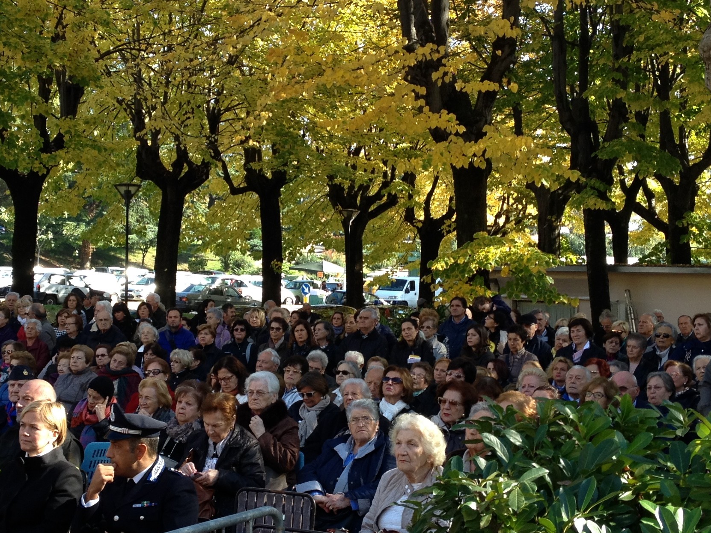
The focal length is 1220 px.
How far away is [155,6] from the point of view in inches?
602

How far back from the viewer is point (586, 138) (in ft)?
61.5

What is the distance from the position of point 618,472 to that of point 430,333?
11.2 m

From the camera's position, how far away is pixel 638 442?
13.9ft

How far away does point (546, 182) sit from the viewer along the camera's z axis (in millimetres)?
15501

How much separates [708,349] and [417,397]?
157 inches

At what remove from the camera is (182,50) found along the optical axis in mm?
16757

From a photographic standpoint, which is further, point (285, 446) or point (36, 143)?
point (36, 143)

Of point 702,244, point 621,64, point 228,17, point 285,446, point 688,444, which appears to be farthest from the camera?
point 702,244

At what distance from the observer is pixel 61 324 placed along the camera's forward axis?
635 inches

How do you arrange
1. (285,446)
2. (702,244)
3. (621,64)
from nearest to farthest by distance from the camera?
(285,446), (621,64), (702,244)

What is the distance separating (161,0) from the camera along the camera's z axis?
15.7 metres

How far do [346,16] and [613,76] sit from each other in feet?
16.8

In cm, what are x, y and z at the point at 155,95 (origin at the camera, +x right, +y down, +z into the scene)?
(-371, -316, 2237)

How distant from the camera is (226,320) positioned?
1767cm

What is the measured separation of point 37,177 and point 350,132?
38.5 ft

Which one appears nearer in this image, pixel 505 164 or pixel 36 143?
pixel 505 164

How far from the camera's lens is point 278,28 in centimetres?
1561

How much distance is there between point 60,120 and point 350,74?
1115cm

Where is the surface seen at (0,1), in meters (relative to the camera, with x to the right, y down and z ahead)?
(-6.44, -4.82, 21.75)

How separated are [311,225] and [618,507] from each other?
1162 inches

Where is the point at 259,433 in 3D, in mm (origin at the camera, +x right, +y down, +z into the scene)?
(-668, 1160, 8453)

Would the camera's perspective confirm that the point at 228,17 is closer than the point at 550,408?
No
